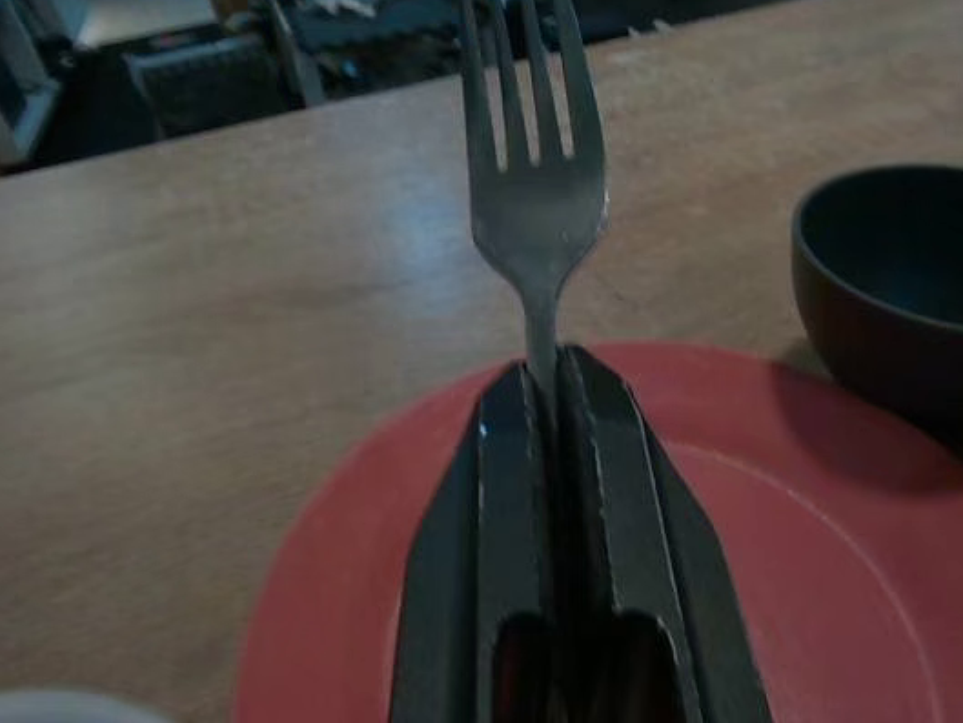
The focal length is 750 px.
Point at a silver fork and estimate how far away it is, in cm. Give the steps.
Position in the image: (539, 208)
Edges: (471, 182), (603, 173)
Size in pixels = √((603 - 471)² + (182 - 173)²) = 132 px
Physical size ≈ 2.3 cm
Distance = focal length · physical size / size in pixels = 750 · 2.3 / 132 = 13.1 cm
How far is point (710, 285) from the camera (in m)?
0.302
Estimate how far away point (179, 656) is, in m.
0.200
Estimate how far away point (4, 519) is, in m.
0.251
